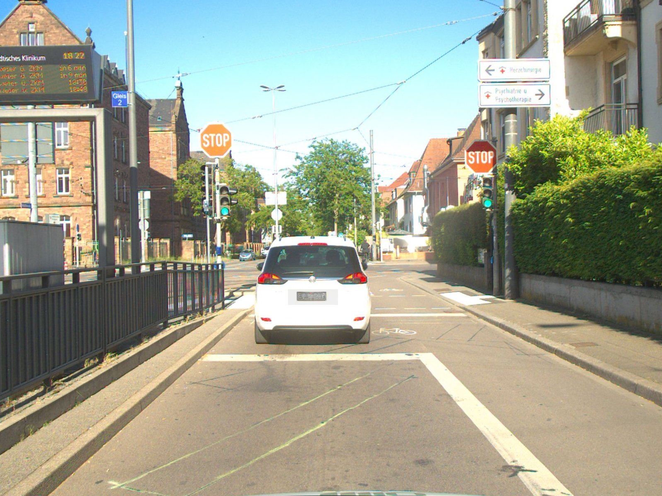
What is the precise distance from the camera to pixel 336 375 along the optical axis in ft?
26.2

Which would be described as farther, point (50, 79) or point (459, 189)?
point (459, 189)

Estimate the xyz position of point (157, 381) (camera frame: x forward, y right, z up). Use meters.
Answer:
(7.13, -1.84, -1.35)

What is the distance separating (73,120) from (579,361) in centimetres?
693

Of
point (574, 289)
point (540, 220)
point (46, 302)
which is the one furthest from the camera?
point (540, 220)

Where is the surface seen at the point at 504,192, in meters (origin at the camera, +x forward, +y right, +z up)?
(21.63, 5.62, 1.72)

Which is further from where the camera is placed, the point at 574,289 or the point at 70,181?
the point at 70,181

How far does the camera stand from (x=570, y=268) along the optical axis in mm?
13000

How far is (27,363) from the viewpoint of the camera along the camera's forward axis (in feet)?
17.4

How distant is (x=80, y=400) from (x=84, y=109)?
3.41 meters

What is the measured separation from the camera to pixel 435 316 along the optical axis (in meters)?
14.3

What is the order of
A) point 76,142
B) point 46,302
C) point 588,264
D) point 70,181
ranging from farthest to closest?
1. point 70,181
2. point 76,142
3. point 588,264
4. point 46,302

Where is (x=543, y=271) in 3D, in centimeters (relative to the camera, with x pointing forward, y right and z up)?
(1486, 474, -50)

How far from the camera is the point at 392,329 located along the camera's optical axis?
12.3 m

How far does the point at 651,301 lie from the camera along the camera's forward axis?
33.1ft

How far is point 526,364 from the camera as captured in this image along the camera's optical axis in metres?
8.63

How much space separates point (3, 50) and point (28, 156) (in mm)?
22281

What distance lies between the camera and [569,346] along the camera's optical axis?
9452 millimetres

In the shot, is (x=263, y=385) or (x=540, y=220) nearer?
(x=263, y=385)

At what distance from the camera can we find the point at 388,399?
688cm

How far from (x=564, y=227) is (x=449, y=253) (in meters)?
12.1

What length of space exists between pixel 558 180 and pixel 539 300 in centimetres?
266

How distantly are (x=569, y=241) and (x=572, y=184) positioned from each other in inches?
43.3
